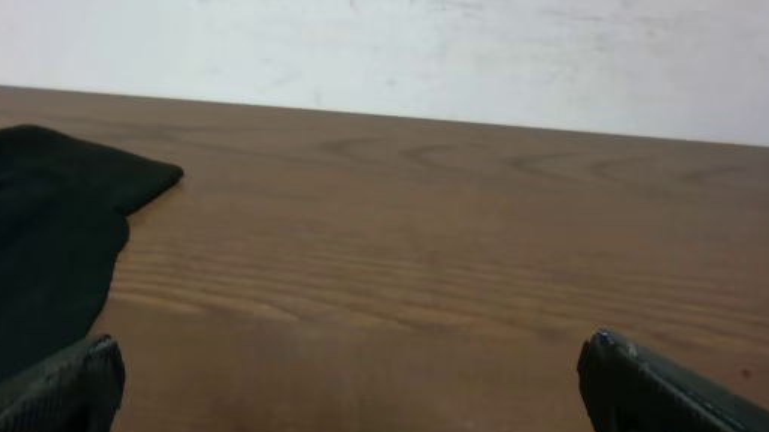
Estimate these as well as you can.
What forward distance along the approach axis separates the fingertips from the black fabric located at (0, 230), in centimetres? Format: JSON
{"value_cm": 24.1}
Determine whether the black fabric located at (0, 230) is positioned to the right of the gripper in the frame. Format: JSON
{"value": false}
